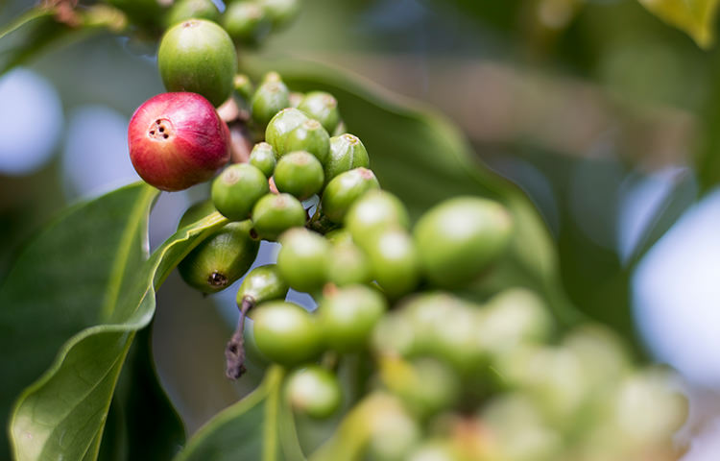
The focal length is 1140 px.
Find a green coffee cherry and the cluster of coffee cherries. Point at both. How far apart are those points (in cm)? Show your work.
Green coffee cherry: pixel (461, 239), depth: about 13.4 cm
Cluster of coffee cherries: pixel (378, 286), depth: about 14.3 cm
Gap in the image plane: about 1.1 cm
Depth gap = 14.3 - 13.4 = 0.9 cm
Straight-line distance = sqrt(gap in the image plane^2 + depth gap^2) = sqrt(1.1^2 + 0.9^2) = 1.4 cm
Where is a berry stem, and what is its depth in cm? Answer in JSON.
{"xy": [237, 344], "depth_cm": 15.8}
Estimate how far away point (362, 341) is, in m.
0.135
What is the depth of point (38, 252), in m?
0.214
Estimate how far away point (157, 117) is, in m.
0.171
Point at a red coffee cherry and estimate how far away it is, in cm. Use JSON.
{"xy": [178, 140], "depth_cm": 16.9}
